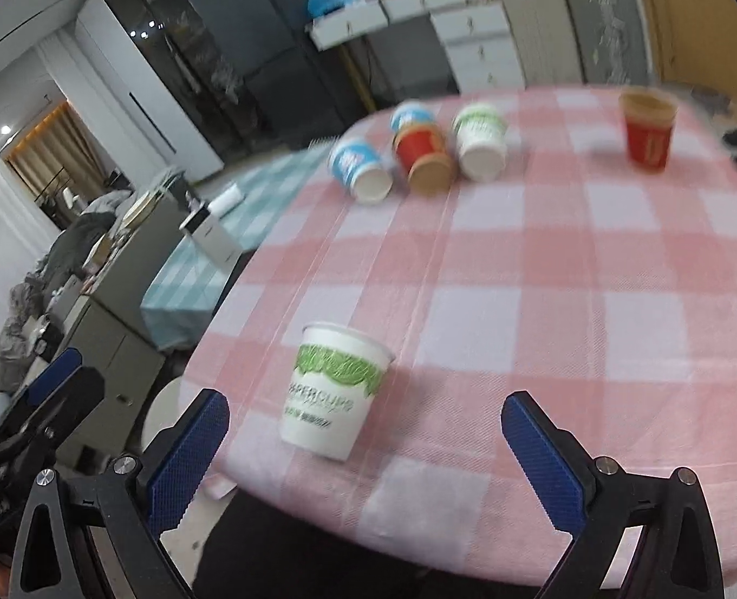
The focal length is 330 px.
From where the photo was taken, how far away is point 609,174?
0.288 meters

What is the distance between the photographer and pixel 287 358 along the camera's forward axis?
1.058ft

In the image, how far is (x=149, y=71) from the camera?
69.69 inches

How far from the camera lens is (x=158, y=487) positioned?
0.059 metres

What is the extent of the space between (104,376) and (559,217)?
1.254 metres

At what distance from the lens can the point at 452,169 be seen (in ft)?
1.172

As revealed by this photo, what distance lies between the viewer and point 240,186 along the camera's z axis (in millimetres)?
1033

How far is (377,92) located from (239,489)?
2.374 metres

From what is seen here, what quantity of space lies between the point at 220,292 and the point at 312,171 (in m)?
0.405

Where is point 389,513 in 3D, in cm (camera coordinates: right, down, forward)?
(1.5, 14.6, 19.3)

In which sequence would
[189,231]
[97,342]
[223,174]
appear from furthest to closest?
1. [223,174]
2. [97,342]
3. [189,231]

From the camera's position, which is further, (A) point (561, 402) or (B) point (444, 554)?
(A) point (561, 402)

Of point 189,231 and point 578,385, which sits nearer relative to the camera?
point 578,385

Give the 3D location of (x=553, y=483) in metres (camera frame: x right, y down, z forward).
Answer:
(0.050, 0.049, 0.069)

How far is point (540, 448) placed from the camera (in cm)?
7.9

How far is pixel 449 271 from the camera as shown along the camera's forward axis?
1.000ft

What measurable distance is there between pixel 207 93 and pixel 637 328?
2.783 meters

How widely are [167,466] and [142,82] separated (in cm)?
320.0

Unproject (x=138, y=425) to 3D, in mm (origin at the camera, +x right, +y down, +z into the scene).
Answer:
(-857, 471, 958)

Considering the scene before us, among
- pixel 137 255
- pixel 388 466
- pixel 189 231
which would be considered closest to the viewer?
pixel 388 466

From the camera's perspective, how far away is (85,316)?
768 millimetres

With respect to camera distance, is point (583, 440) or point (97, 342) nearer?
point (583, 440)

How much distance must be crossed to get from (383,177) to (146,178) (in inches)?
123.72
